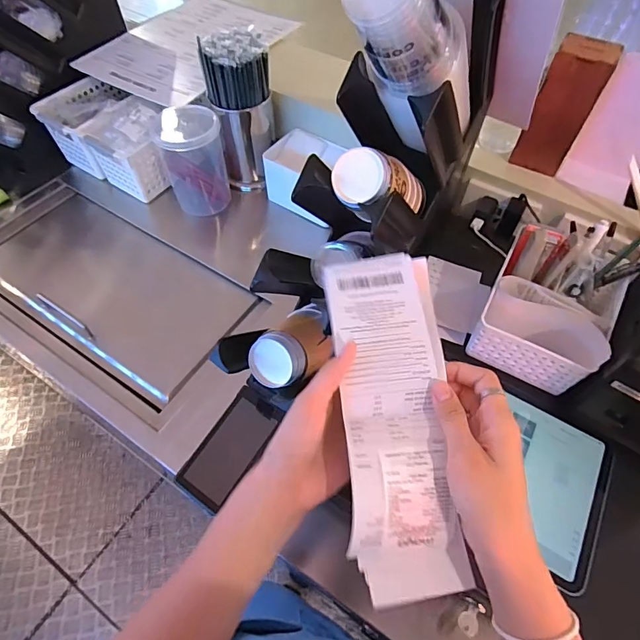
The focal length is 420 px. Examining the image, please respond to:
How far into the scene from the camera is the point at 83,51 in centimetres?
84.4

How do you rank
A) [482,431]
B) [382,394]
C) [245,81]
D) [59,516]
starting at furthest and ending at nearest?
[59,516], [245,81], [382,394], [482,431]

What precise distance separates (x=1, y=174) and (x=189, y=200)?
394 mm

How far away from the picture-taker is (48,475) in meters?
1.352

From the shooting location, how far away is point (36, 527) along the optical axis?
1.267 metres

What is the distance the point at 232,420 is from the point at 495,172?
0.572 meters

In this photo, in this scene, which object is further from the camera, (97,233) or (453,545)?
(97,233)

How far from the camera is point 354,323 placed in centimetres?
36.7

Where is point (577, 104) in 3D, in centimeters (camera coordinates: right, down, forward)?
(35.1, -29.3, 57.8)

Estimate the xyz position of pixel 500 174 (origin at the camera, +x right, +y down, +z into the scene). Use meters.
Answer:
(0.297, -0.239, 0.698)

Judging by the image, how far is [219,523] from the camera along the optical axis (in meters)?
0.327

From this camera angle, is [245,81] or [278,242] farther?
[278,242]

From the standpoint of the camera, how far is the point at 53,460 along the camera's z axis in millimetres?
1374

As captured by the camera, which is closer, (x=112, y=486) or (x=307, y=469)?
(x=307, y=469)

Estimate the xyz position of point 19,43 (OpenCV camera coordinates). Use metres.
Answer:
(-0.541, -0.498, 0.764)

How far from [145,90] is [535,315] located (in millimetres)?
781

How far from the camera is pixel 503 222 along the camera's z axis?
0.675m

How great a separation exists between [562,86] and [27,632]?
1663 mm

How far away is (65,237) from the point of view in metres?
0.904

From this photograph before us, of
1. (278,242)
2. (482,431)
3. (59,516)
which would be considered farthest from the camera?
(59,516)

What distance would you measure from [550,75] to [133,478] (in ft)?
4.787

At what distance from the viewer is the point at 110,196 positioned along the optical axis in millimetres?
869

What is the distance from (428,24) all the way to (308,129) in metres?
0.509
